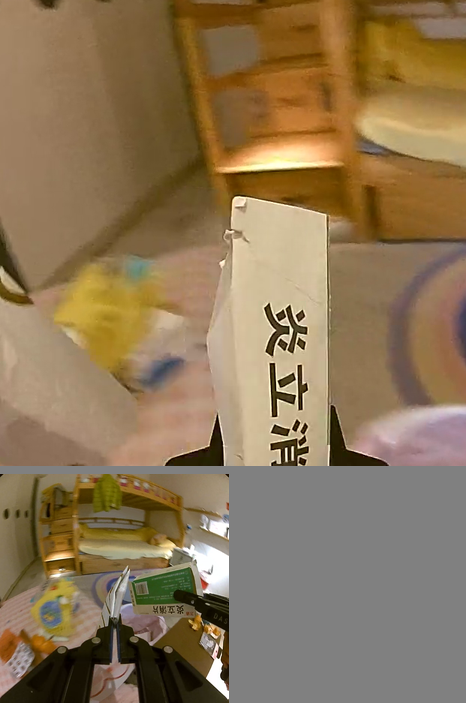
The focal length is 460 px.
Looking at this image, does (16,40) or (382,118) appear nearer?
(382,118)

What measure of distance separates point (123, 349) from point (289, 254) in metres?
0.293

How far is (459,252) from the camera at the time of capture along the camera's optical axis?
4.084ft

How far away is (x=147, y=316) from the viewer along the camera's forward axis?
385 mm

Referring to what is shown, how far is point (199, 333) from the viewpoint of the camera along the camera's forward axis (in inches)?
17.26

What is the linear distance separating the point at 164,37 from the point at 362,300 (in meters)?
1.889

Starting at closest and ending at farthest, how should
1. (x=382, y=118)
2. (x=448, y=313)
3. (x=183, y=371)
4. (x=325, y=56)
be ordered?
(x=183, y=371)
(x=448, y=313)
(x=382, y=118)
(x=325, y=56)

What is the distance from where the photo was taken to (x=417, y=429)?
440mm

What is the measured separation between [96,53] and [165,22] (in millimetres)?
665

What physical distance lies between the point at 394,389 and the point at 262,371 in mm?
869

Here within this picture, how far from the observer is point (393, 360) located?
91.8 cm

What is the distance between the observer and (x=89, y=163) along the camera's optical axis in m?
1.851

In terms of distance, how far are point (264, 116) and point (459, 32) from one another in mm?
1401

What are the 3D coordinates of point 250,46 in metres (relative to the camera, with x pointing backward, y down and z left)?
(-2.703, -1.156, -0.085)

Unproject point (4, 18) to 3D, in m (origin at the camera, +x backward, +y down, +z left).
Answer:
(-1.383, -0.788, 0.818)

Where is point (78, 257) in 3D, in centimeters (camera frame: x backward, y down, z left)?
(-177.4, 8.4, 61.3)

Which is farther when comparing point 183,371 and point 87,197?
point 87,197

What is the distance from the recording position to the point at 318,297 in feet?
0.294

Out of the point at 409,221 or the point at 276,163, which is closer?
the point at 409,221

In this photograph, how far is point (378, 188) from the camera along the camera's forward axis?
52.30 inches

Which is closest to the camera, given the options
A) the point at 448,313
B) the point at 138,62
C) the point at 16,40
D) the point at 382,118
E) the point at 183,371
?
the point at 183,371

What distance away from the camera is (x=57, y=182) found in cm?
167.4

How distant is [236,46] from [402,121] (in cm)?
176.5
